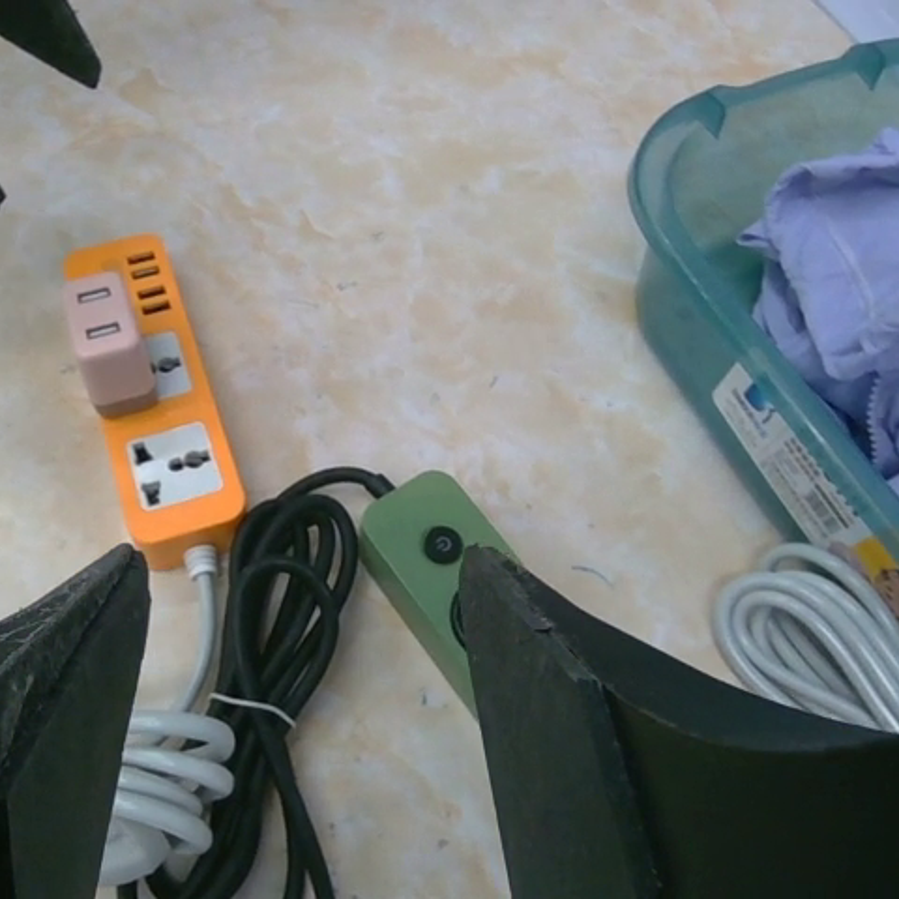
Q1. If a perception system reported the orange power strip's side relative to the gripper in the camera view with left and right swapped by a bug, which side would it report, left or right?
A1. right

Q2. If the gripper moved sideways into the pink USB plug, which side of the gripper, right or left, would lead into the contact, as the camera sees it?
A2. left

